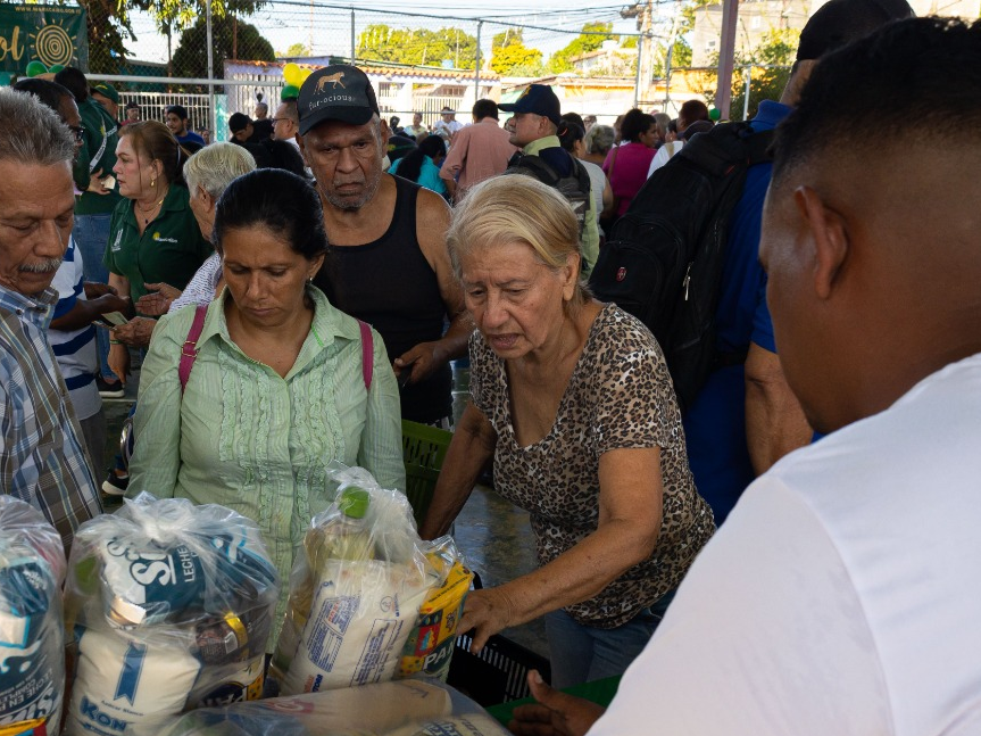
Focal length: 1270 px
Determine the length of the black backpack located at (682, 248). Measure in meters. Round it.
It's about 0.5 m long.
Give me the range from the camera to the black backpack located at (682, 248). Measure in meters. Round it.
Maybe 2.2 m.
